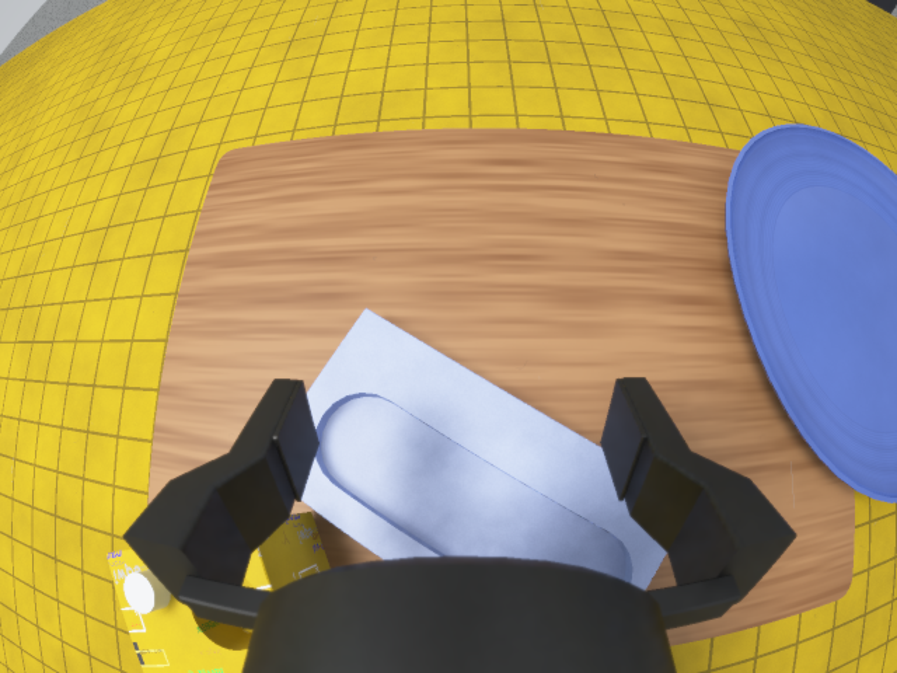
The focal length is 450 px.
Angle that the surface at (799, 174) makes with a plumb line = 76 deg
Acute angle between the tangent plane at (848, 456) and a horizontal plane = 20 deg
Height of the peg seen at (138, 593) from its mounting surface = 0.010 meters
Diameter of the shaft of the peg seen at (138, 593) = 0.016 meters
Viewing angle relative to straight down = 19 deg
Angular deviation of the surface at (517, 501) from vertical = 90 deg
